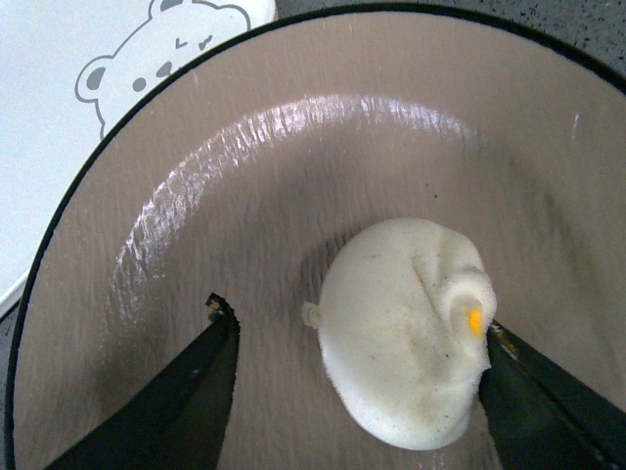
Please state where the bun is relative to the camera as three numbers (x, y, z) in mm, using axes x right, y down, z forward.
21, 21, 88
